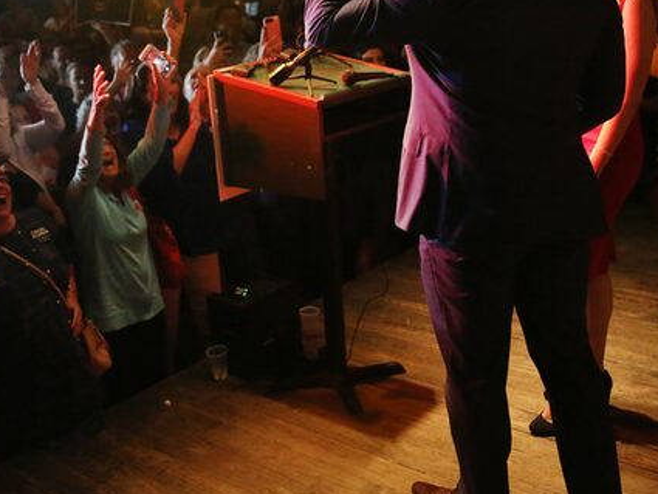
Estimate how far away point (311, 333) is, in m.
3.605
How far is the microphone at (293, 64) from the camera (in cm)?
262.8
